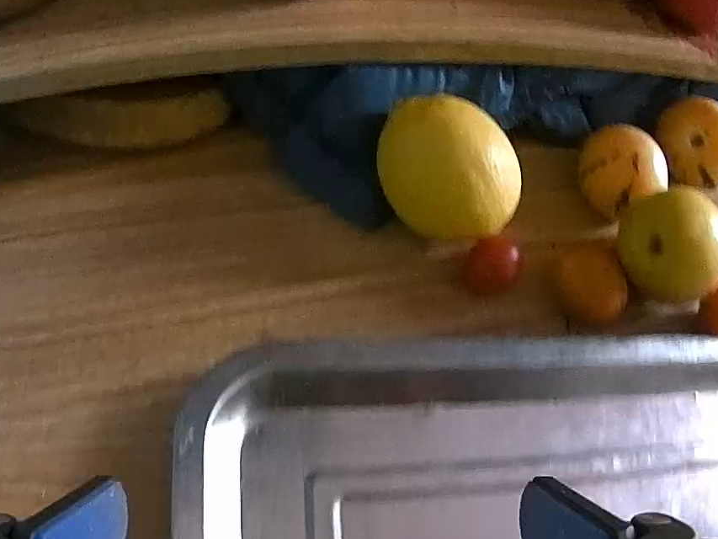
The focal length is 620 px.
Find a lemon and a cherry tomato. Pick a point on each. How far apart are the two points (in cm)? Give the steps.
Lemon: at (447, 165), depth ≈ 22.0 cm
Cherry tomato: at (492, 264), depth ≈ 23.9 cm
Gap in the image plane ≈ 4.0 cm
Depth gap = 23.9 − 22.0 = 1.9 cm
Distance = √(gap in the image plane² + depth gap²) = √(4.0² + 1.9²) = 4.4 cm
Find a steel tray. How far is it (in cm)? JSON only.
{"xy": [216, 464], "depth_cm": 20.0}
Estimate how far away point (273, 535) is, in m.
0.199
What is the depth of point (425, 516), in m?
0.207
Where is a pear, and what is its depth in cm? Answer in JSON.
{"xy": [672, 243], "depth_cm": 21.7}
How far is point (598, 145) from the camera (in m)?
0.262
